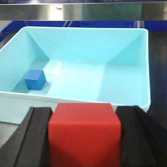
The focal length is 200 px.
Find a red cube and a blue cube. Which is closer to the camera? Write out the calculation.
Red cube: at (84, 135), depth ~ 9.3 cm
Blue cube: at (35, 80), depth ~ 46.1 cm
Depths: 9.3 < 46.1
Closer: red cube
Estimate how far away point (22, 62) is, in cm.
52.7
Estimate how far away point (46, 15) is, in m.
0.675
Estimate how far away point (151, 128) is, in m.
0.087
